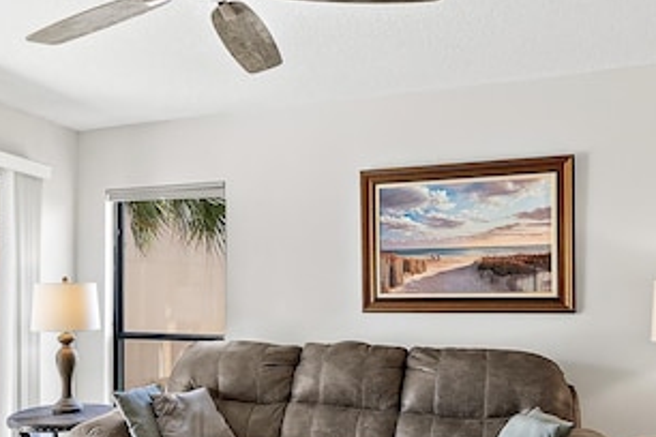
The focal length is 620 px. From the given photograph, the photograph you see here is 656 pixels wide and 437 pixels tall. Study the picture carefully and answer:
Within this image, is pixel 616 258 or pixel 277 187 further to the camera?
pixel 277 187

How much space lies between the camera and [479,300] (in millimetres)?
3454

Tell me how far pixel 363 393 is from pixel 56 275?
7.63 feet

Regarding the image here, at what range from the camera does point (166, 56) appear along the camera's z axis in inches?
125

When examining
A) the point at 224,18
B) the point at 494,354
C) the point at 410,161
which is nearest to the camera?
the point at 224,18

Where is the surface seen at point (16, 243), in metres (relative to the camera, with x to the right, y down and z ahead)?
(-1.91, 0.16, 3.76)

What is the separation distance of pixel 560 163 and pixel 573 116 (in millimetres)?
262

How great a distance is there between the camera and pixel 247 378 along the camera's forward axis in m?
3.38

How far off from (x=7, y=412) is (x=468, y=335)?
278 centimetres

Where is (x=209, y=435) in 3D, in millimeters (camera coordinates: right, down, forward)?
(-608, 1113, 3042)

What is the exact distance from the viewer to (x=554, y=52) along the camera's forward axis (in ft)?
10.5

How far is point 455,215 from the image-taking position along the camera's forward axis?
3550 mm

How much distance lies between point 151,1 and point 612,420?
2898 mm

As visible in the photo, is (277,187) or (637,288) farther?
(277,187)

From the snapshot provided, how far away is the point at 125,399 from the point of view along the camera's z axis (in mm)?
2980

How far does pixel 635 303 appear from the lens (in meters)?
3.23

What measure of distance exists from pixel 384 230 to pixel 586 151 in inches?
44.5

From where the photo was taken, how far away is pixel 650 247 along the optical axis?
325cm

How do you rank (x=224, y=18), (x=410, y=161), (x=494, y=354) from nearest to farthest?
(x=224, y=18), (x=494, y=354), (x=410, y=161)

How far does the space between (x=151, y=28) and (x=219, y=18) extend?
904 millimetres

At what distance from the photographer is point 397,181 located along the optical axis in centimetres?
366

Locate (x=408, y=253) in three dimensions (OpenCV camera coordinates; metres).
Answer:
(0.46, 0.22, 3.60)

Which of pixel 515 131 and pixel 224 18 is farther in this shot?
pixel 515 131
